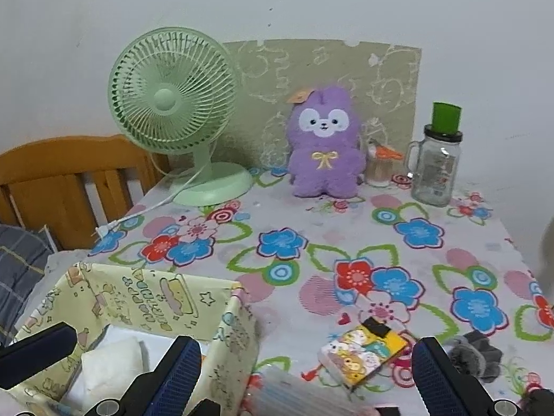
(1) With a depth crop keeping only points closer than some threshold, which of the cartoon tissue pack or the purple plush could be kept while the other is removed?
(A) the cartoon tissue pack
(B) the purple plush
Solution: (A) the cartoon tissue pack
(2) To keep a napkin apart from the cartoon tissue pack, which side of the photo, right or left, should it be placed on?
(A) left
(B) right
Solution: (A) left
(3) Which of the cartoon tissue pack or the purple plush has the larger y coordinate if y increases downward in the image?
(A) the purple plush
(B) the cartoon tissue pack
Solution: (B) the cartoon tissue pack
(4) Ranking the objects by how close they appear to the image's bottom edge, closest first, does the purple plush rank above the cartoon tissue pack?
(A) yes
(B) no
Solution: (B) no
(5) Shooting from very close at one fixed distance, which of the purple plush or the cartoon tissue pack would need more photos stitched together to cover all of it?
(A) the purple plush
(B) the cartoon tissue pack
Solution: (A) the purple plush
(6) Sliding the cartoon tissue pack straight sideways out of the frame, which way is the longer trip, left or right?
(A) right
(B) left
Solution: (B) left
